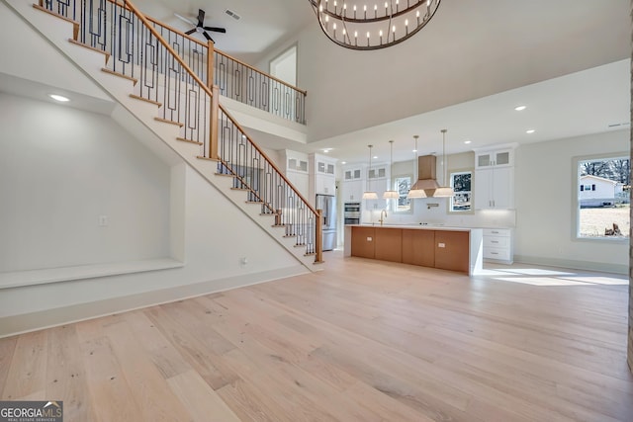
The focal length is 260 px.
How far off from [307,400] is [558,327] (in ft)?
8.79

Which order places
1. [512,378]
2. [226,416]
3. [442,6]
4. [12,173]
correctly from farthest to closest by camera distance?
[442,6] > [12,173] > [512,378] > [226,416]

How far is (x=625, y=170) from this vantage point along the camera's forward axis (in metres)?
5.13

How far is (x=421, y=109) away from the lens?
168 inches

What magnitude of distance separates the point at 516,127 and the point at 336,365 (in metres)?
5.56

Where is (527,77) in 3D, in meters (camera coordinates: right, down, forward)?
(2.73, -1.73, 3.34)

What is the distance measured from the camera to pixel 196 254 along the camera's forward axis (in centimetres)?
352

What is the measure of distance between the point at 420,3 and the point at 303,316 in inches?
121

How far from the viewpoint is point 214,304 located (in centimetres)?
317

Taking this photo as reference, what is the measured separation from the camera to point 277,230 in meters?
4.39

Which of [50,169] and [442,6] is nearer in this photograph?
[50,169]

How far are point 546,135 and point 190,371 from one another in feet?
24.3

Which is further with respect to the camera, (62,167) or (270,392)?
(62,167)

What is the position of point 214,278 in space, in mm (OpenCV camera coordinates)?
(-1453, 955, 3666)

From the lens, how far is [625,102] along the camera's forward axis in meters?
3.84

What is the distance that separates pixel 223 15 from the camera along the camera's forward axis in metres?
5.80

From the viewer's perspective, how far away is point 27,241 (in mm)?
2967

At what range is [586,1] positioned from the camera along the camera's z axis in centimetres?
298

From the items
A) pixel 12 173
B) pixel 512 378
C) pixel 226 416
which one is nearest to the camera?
pixel 226 416

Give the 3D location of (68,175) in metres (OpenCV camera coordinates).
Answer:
(-3.11, -0.45, 3.24)

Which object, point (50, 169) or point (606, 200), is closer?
point (50, 169)

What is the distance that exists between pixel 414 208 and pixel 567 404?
663 cm

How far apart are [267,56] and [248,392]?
8.09 meters
